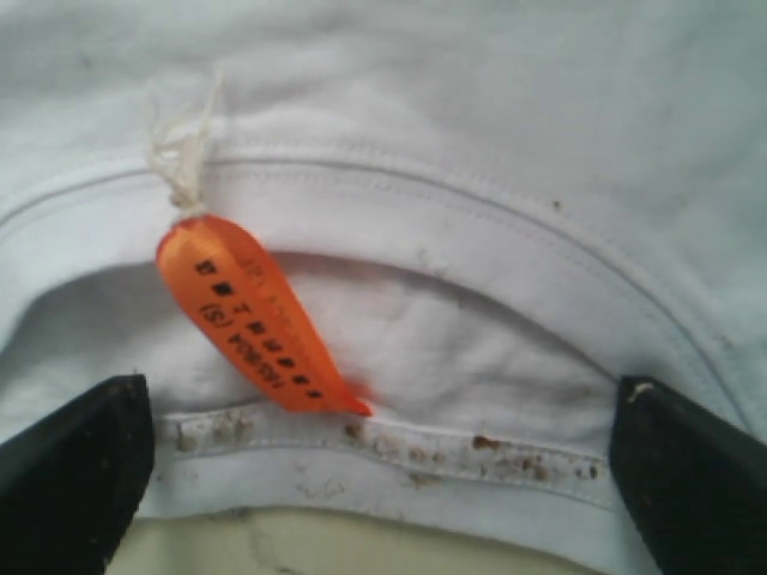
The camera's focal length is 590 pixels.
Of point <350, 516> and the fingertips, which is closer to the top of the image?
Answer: the fingertips
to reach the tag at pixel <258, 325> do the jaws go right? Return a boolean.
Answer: false
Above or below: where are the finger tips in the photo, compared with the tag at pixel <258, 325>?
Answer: below
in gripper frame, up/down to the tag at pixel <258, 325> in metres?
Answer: up: 0.025
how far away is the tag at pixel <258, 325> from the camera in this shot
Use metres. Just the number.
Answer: 0.103
